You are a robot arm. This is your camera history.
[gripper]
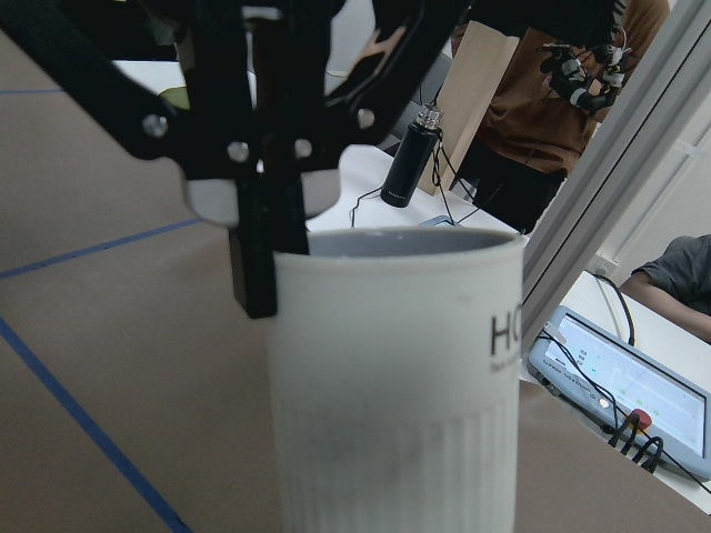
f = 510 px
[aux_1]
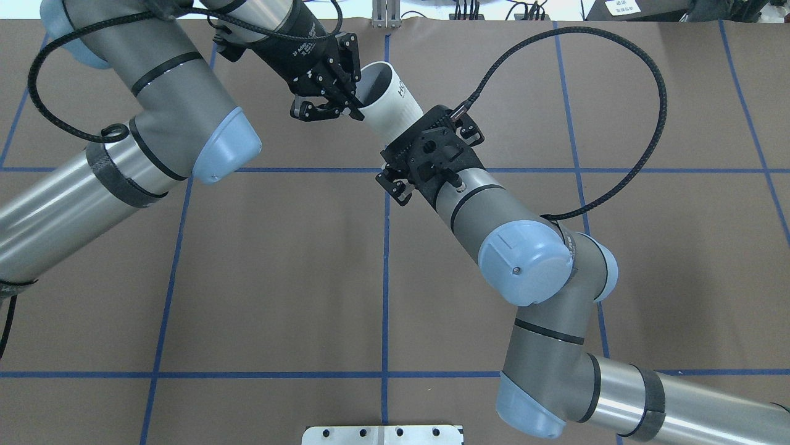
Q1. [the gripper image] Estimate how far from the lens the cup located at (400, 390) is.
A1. Looks like 15.0 cm.

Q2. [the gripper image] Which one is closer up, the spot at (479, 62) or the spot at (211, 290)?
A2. the spot at (211, 290)

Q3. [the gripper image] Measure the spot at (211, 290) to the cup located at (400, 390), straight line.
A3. Just about 46.5 cm.

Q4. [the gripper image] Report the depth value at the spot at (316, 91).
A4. It's roughly 15.0 cm from the lens.

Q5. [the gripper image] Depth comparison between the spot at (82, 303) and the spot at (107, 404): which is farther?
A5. The spot at (82, 303) is further.

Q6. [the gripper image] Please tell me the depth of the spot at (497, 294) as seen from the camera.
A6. Somewhere near 15.7 cm.

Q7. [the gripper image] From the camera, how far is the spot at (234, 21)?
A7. 13.2 cm, roughly.

